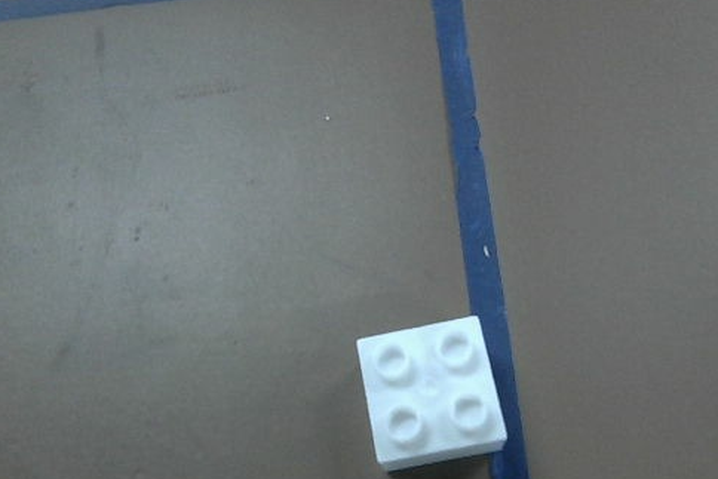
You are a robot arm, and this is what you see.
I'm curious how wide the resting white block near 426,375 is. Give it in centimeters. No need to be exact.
roughly 3 cm
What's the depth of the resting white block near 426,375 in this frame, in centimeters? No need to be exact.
That's 17 cm.
